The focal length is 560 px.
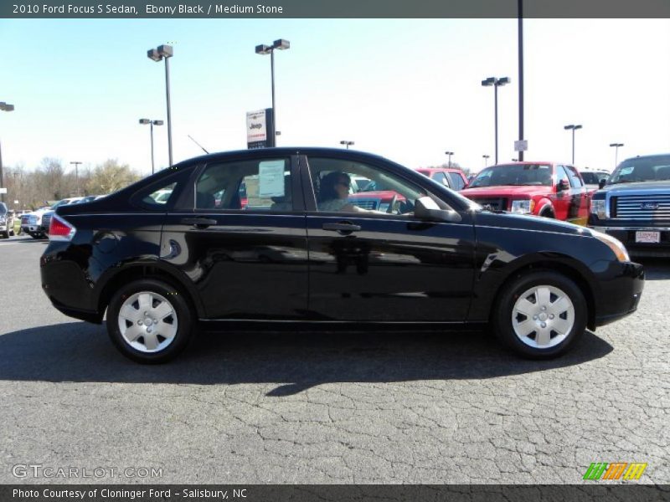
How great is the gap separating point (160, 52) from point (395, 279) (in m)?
23.5

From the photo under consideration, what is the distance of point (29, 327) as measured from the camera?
6012mm

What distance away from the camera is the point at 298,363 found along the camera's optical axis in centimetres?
460

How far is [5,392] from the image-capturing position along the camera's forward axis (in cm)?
407

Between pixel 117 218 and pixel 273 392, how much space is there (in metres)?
2.01

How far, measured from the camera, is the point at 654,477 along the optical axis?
9.00ft

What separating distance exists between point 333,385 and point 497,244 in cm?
169

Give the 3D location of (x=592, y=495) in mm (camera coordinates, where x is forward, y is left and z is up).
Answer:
(2609, -1206, -1148)

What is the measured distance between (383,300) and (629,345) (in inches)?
90.1

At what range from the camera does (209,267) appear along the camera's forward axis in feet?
14.8

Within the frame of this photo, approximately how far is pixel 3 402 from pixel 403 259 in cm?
307

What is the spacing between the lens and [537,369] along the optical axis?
433cm

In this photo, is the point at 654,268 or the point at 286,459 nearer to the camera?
the point at 286,459

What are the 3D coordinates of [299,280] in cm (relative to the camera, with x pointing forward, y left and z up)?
(447, 29, -24)

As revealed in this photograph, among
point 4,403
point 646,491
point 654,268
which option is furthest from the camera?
point 654,268

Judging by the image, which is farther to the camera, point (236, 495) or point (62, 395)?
point (62, 395)

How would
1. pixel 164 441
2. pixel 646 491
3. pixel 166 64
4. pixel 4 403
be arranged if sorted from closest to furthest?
pixel 646 491, pixel 164 441, pixel 4 403, pixel 166 64

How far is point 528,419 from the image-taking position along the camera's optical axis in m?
3.42

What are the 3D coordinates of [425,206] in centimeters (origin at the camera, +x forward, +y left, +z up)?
(439, -71, 35)

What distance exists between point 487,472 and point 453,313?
1776mm

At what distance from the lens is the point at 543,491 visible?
2648mm

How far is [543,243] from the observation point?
442 centimetres

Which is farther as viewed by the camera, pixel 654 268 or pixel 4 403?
pixel 654 268
